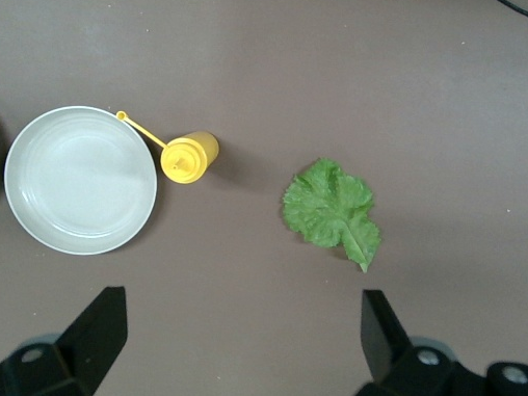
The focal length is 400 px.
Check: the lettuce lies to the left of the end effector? no
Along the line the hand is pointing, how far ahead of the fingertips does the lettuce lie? 15.3 inches
